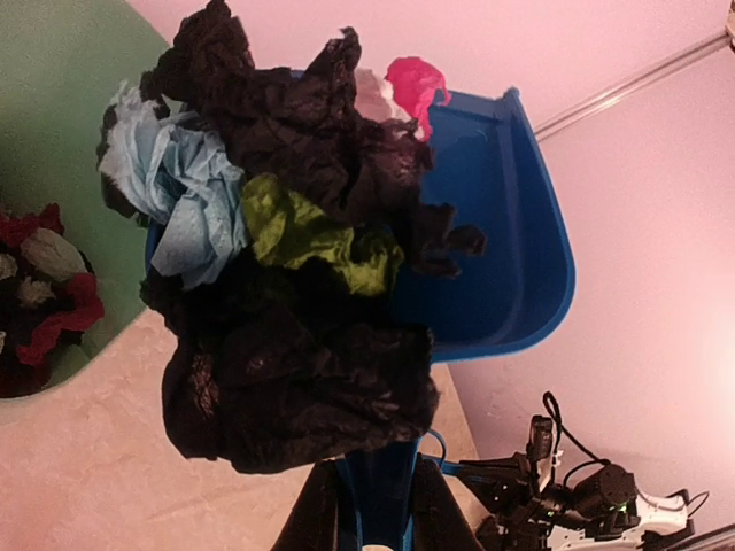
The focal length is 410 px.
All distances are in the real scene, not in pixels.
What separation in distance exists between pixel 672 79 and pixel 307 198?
0.952 metres

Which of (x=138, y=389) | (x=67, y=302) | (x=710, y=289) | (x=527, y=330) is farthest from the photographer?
(x=710, y=289)

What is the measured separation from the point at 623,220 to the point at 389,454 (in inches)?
33.00

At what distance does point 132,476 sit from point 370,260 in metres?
0.363

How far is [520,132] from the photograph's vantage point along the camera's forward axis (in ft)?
0.434

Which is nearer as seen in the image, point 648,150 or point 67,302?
point 67,302

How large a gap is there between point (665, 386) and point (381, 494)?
0.854 meters

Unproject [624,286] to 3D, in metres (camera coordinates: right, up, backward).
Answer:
(0.521, -0.021, -0.715)

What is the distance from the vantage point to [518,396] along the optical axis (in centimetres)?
84.3

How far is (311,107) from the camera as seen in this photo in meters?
0.082

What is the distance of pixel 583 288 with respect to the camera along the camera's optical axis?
76.7cm

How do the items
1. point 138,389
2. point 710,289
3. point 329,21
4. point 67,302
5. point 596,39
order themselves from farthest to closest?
1. point 710,289
2. point 596,39
3. point 329,21
4. point 138,389
5. point 67,302

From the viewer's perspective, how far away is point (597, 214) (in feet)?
2.458

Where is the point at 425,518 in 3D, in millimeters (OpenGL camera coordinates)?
(10, -44, -64)

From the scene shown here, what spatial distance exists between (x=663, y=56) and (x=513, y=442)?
921mm

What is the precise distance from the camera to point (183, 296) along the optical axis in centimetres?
8.4

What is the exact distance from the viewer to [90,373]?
1.033 ft

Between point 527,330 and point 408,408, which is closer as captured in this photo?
point 408,408

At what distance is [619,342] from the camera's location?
718mm

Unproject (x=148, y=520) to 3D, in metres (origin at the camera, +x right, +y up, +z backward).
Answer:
(-0.206, -0.230, -0.294)

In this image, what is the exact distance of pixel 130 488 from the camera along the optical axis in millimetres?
296

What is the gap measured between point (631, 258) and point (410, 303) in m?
0.786

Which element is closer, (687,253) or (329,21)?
(329,21)
